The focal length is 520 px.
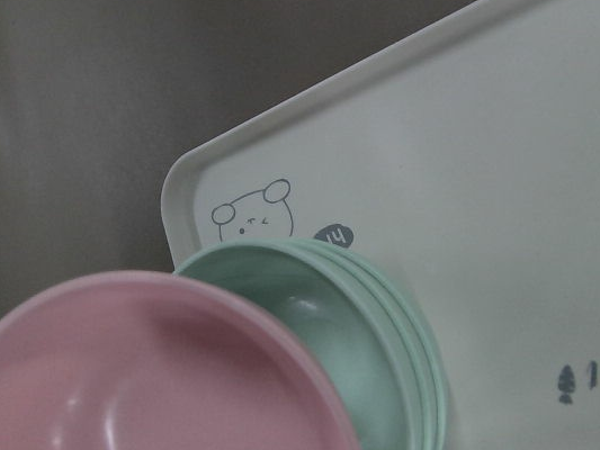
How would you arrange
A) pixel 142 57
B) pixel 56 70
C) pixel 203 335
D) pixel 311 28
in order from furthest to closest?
pixel 56 70
pixel 142 57
pixel 311 28
pixel 203 335

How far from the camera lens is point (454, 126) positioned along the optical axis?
0.248m

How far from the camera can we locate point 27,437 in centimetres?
19.7

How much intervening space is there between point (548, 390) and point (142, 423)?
0.572ft

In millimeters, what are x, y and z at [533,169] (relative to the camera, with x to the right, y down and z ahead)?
(105, -25, 231)

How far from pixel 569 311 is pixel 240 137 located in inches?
7.70

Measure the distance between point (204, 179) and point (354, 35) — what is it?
12.6 cm

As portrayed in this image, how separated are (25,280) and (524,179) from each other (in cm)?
38.6

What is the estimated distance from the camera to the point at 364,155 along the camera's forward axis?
0.273 meters

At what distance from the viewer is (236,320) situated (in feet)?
0.635

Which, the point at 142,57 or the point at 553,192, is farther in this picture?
the point at 142,57

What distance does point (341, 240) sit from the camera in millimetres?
280

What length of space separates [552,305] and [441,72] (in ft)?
0.396

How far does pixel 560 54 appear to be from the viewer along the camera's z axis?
0.224 meters

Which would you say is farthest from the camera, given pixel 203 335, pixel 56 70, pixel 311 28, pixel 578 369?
pixel 56 70

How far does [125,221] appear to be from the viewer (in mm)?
368

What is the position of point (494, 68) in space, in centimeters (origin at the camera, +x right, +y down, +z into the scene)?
(9.1, -7.3, 23.8)

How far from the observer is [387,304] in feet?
0.833

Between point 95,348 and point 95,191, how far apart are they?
0.684ft

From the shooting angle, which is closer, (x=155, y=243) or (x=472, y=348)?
(x=472, y=348)

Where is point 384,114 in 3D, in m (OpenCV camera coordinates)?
(0.044, -0.057, 0.266)

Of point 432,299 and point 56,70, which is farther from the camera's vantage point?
point 56,70

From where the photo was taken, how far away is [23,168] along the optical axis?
0.425 meters
